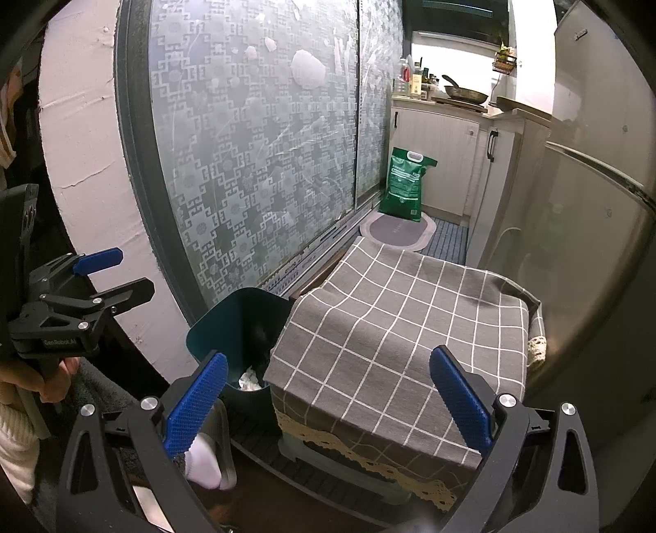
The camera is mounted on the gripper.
[request] What is the depth value of the spot at (364, 222) (millimetres)? Just the number.
[reply] 1380
[request] Find which of the spot at (347, 335) and the spot at (299, 227) lies farther from the camera.
[reply] spot at (299, 227)
[request] What's the distance from my viewpoint to the spot at (275, 167) (millimetres)? Just the number.
[reply] 670
[request] Distance of the spot at (399, 376) from the lens (millimetres)? Just the number.
[reply] 219
[request] How far apart, point to point, are the spot at (349, 66) and the spot at (399, 376) (millimetres)? Just the number.
[reply] 1093
[request] Give me the range from the camera to the spot at (144, 205). Report lengths in millimetres. Just the number.
[reply] 360
[request] From this vantage point, how far off is the spot at (349, 66) (millimetres)? Just the number.
[reply] 756
